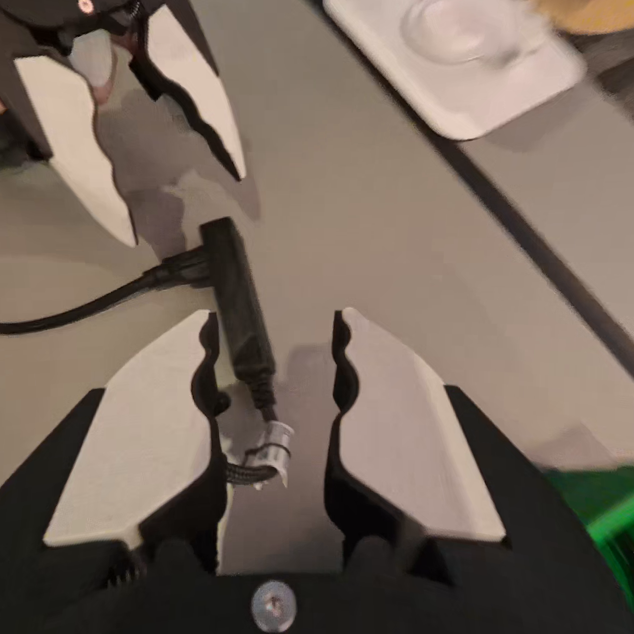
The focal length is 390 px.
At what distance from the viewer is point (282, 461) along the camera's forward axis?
0.817ft

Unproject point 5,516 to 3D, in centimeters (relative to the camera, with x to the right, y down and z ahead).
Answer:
(-5.3, 3.4, 5.8)

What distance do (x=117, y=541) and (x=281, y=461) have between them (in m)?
0.201

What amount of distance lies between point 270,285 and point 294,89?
0.202m

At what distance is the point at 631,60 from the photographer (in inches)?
58.67

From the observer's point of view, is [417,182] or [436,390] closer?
[436,390]

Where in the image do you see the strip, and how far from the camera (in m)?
(237, 300), 0.266 m

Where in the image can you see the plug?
(178,271)

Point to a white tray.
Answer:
(453, 41)

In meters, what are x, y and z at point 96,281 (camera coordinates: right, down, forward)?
(-0.181, -0.029, 0.299)

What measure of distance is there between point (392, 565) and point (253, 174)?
33.8 cm

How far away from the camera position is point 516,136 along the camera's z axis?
0.384 m

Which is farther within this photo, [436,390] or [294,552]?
[294,552]

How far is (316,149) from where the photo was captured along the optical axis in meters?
0.360

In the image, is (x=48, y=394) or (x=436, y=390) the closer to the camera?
(x=436, y=390)

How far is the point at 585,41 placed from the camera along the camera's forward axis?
153.3 centimetres

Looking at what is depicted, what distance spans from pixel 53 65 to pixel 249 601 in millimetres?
229

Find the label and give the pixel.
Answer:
(276,445)

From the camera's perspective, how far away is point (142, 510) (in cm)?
6.1

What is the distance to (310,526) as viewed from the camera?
26.0cm

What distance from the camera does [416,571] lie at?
6.6cm
